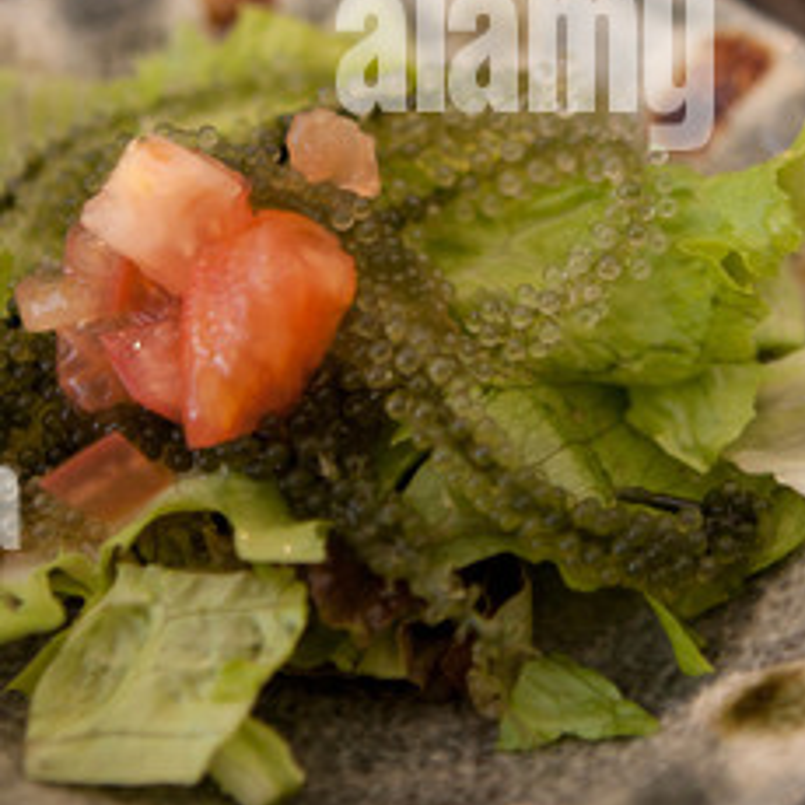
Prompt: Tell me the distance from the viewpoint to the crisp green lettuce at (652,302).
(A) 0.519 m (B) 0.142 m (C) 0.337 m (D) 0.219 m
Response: (C)

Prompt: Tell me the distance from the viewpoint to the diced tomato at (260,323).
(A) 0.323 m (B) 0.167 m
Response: (A)

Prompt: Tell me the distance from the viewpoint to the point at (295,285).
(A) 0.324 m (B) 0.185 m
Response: (A)

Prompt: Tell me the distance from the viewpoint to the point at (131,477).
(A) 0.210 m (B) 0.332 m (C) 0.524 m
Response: (B)

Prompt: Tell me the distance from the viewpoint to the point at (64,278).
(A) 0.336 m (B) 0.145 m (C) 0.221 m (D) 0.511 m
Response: (A)

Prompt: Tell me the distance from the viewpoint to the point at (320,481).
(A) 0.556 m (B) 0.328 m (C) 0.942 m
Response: (B)

